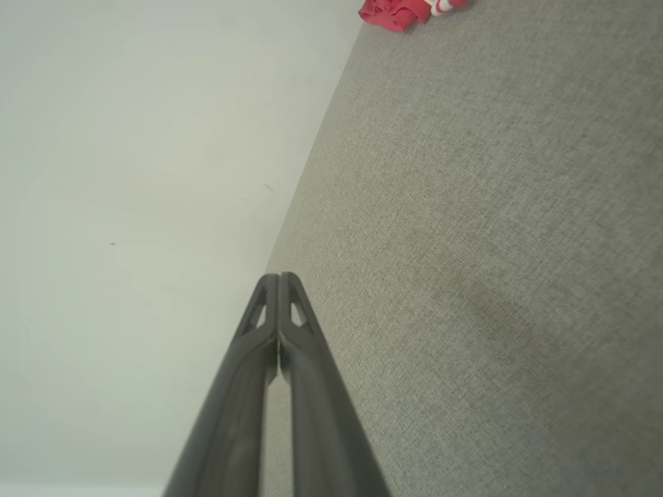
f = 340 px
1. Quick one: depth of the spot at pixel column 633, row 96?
13.3 centimetres
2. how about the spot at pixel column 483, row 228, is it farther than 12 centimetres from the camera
yes
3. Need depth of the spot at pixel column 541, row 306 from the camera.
14.0 centimetres
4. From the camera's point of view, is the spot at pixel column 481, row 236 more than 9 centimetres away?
yes
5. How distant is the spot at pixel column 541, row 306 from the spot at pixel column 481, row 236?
4.5 centimetres
